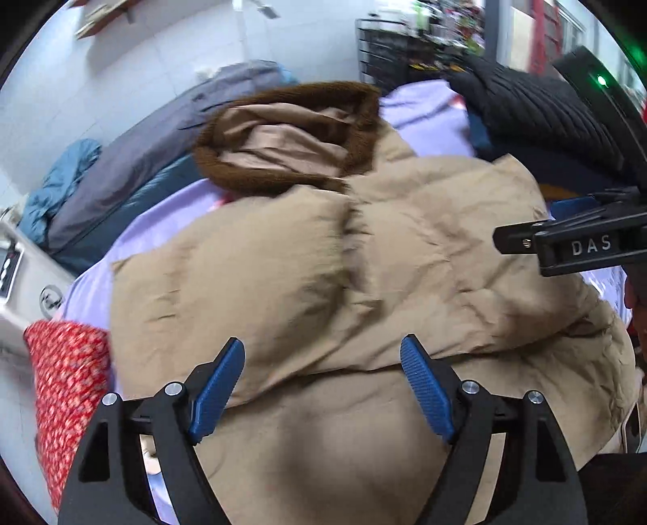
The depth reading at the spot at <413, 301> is 19.2 centimetres.
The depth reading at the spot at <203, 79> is 95.3 centimetres.
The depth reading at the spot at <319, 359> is 17.6 centimetres.
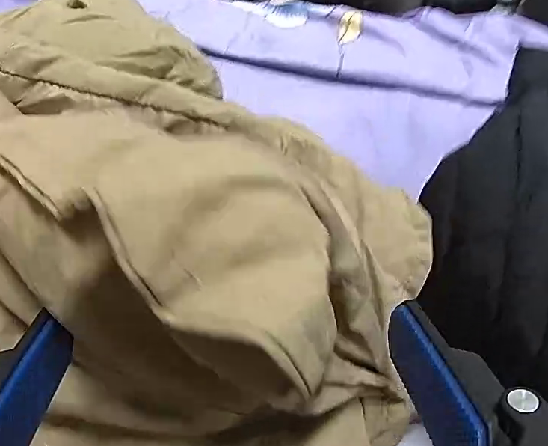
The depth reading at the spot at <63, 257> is 10.8 centimetres.
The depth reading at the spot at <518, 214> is 17.3 centimetres.
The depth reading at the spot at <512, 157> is 18.5 centimetres.
